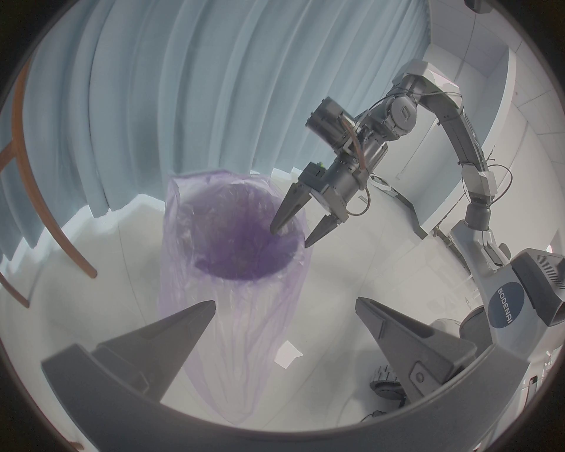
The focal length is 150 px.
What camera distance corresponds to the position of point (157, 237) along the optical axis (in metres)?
0.394

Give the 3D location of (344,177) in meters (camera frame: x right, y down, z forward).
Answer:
(0.095, -0.075, 0.218)

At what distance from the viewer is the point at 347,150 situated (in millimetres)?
208

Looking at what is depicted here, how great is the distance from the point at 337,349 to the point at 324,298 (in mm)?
160

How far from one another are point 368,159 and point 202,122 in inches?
20.66

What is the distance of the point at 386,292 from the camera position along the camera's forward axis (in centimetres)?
55.8

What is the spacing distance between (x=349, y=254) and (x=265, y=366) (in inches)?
21.74

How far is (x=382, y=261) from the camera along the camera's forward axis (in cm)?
71.8

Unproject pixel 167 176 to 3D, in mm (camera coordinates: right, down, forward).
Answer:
(-394, -170, 430)

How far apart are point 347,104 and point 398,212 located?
4.419 feet

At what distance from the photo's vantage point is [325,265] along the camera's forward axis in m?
0.563

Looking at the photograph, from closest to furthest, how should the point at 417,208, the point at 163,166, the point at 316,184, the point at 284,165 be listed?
1. the point at 316,184
2. the point at 163,166
3. the point at 284,165
4. the point at 417,208

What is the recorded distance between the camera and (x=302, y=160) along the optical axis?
3.440ft

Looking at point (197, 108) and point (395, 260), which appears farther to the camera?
point (395, 260)

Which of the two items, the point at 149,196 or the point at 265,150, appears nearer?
the point at 149,196

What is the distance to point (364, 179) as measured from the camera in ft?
0.728

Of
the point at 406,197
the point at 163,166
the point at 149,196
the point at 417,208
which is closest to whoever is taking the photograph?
the point at 163,166

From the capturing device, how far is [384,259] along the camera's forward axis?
28.93 inches

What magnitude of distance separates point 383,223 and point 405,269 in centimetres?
46.6

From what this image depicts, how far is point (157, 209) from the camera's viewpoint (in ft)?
1.509

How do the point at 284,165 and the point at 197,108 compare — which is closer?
the point at 197,108

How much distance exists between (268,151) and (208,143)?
347mm

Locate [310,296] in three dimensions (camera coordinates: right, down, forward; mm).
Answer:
(85, 219, 442)
